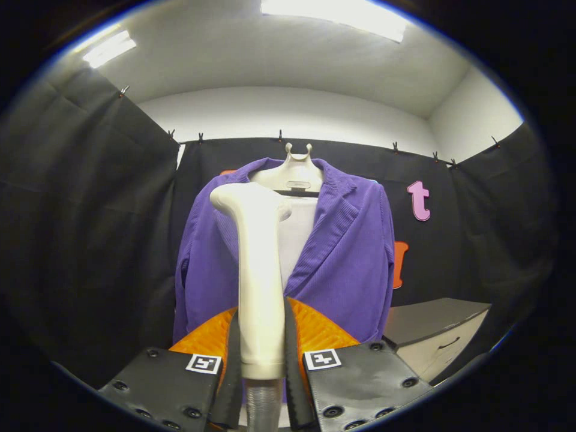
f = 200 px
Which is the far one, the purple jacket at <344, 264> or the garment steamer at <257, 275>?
the purple jacket

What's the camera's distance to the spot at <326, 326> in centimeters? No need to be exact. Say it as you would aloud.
nine centimetres

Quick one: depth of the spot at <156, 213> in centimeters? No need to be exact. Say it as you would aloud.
ninety-two centimetres

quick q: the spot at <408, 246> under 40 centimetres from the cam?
no

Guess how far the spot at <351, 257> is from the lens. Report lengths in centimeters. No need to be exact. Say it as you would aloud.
thirty-four centimetres

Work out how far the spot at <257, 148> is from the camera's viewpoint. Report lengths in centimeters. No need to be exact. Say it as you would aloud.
one hundred seventeen centimetres

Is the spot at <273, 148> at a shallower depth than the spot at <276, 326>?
no

